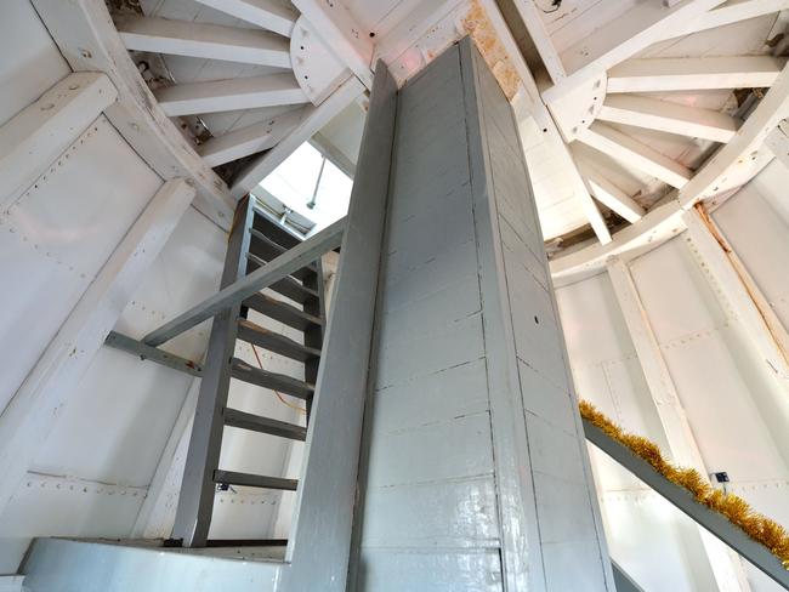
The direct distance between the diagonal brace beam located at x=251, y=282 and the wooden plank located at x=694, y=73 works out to ten feet.
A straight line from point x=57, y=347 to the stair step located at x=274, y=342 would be four feet long.
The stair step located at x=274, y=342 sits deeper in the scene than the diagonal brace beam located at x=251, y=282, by two feet.
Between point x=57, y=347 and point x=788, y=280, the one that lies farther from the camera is point x=788, y=280.
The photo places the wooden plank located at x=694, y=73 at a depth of nine feet.
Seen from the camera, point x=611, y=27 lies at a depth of nine feet.
